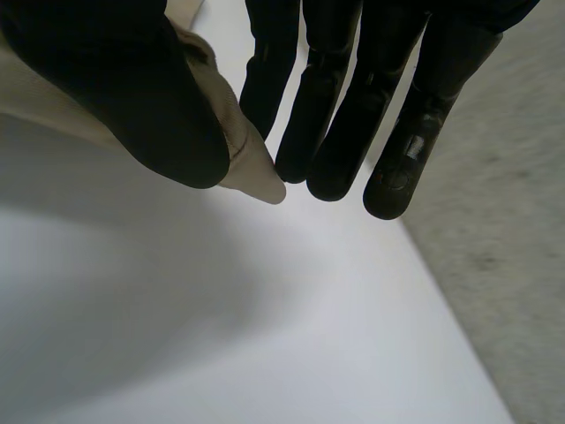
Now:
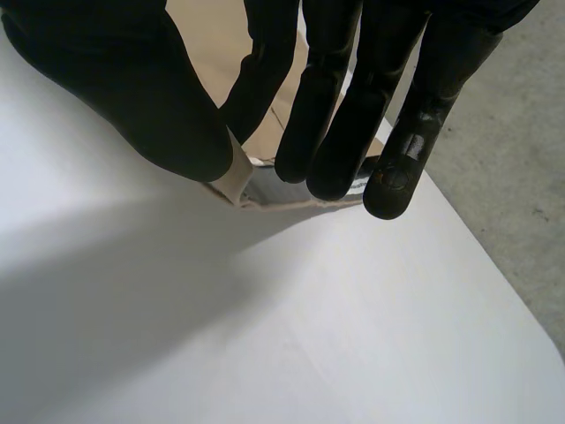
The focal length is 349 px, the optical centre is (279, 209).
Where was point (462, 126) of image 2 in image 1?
[508, 259]
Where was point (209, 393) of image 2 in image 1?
out of view
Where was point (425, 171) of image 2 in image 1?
[450, 311]
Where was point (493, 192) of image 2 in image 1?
[552, 367]
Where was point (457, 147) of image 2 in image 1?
[499, 287]
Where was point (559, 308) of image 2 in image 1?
out of view
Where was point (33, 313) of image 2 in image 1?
out of view
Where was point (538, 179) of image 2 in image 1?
out of view
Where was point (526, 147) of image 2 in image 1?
out of view
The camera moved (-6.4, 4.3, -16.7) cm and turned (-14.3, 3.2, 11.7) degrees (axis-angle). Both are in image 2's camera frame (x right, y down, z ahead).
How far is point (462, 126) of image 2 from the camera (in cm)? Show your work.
Match in image 1: (508, 259)
Lens distortion: small
Corrected for the turn = (508, 259) rotated by (14.3, -3.2, -11.7) degrees = (480, 127)
Shift in x = 480 − 462 = 18 px
Pixels from centre = 480 − 279 = 201 px
Depth = (focal length × move right − pixels from centre × move ahead) ÷ shift = (349 × (-6.4) − 201 × (-16.7)) ÷ 18 = (-2233.6 − (-3356.7)) ÷ 18 = 1123.1 ÷ 18 = 62.4 cm
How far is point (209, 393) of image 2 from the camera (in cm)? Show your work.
Match in image 1: out of view, so can't triangulate
Depth by eye ≈ 16.7 cm
